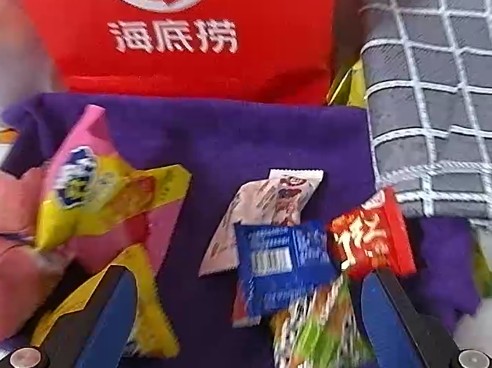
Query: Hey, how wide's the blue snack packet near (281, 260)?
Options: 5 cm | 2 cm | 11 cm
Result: 5 cm
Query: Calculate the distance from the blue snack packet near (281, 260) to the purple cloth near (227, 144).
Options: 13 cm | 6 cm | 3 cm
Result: 13 cm
